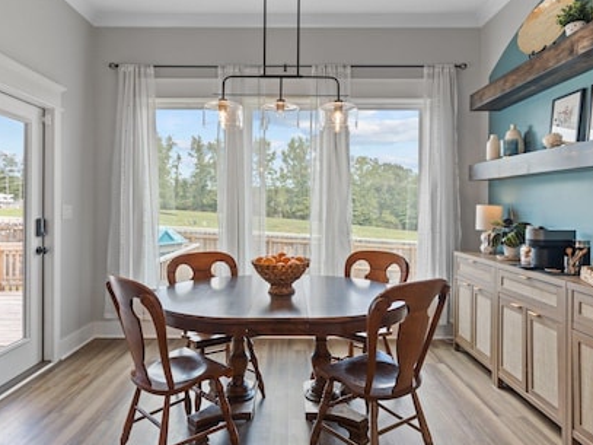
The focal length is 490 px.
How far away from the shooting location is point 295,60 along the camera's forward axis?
15.0 feet

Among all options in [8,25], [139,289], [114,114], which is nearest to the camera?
[139,289]

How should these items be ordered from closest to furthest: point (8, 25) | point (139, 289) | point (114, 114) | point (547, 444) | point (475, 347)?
point (139, 289) < point (547, 444) < point (8, 25) < point (475, 347) < point (114, 114)

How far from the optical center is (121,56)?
4.61 m

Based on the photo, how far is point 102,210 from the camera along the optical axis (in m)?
4.63

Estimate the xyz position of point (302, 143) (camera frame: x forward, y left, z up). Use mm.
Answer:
(4668, -54, 753)

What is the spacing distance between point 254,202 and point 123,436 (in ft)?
8.30

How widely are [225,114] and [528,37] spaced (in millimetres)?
2240

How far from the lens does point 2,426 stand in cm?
279

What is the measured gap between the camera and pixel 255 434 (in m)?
2.72

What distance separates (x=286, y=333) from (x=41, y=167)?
2.76 m

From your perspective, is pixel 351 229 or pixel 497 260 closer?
pixel 497 260

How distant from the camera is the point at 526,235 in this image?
3.20 meters

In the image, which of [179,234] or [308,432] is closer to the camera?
[308,432]

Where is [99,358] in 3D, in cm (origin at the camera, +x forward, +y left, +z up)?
(405, 162, -111)

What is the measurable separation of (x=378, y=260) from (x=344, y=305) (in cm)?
113

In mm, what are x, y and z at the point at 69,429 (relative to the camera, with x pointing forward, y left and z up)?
(2767, 1275, -1157)

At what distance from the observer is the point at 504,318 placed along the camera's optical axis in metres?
3.36

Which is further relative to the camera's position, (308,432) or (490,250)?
(490,250)

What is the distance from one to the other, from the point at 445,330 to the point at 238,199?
7.56ft

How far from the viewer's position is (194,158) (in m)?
4.69

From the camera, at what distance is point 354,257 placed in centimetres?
360

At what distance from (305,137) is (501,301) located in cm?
227
